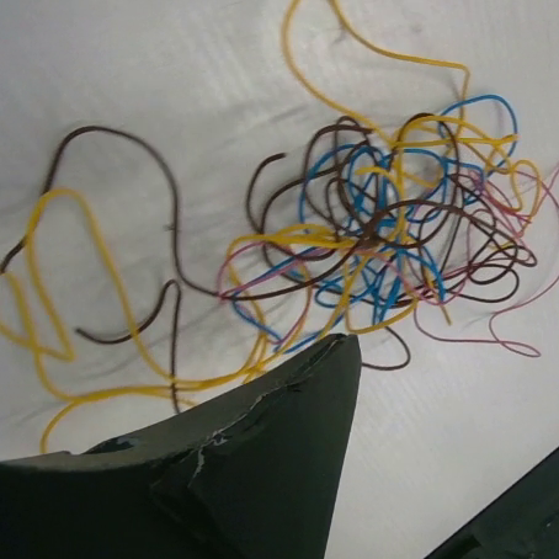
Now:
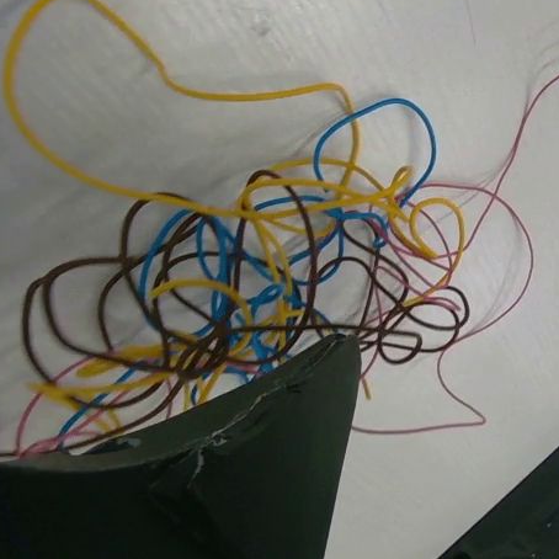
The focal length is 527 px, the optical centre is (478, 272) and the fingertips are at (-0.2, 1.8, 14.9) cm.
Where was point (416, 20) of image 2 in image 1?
[514, 43]
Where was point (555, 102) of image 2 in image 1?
out of view
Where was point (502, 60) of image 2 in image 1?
out of view
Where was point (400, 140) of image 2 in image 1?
[492, 128]
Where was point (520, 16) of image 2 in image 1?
out of view
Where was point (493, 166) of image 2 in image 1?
[550, 165]
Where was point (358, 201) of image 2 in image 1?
[471, 151]
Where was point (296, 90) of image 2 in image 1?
[446, 63]
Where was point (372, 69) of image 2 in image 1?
[481, 72]
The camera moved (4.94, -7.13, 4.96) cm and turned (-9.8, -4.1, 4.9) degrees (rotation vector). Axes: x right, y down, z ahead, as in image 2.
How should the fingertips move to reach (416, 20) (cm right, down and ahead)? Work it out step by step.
In image 1: (514, 43)
Lens distortion: small
With the camera's turn undone = (514, 43) rotated by (9.8, 4.1, -4.9) degrees = (532, -80)
Parallax in x = 532 - 416 = 116 px
Pixels from centre = 532 - 478 = 54 px
Depth = (focal length · move right - pixels from centre · move ahead) / parallax = (527 · 4.94 - 54 · 4.96) / 116 = (2603.38 - 267.84) / 116 = 2335.54 / 116 = 20.1 cm
Right of the camera = (x - centre x) · depth / focal length = (416 - 478) · 20.1 / 527 = -2.4 cm
Down from the camera = (y - centre y) · depth / focal length = (20 - 272) · 20.1 / 527 = -9.6 cm
Offset = (right, down, depth) - fingertips = (-2.4, -9.6, 20.1) - (-0.2, 1.8, 14.9) = (-2.2, -11.4, 5.2) cm
Would closing now pinch that exact spot? no
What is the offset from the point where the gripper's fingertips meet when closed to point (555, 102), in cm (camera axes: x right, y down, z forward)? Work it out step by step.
In image 1: out of view, so can't triangulate
Depth by eye ≈ 24.9 cm
Right of the camera = (x - centre x) · depth / focal length = (555 - 478) · 24.9 / 527 = 3.6 cm
Down from the camera = (y - centre y) · depth / focal length = (102 - 272) · 24.9 / 527 = -8.0 cm
Offset = (right, down, depth) - fingertips = (3.6, -8.0, 24.9) - (-0.2, 1.8, 14.9) = (3.8, -9.8, 10.0) cm
Would closing now pinch that exact spot? no
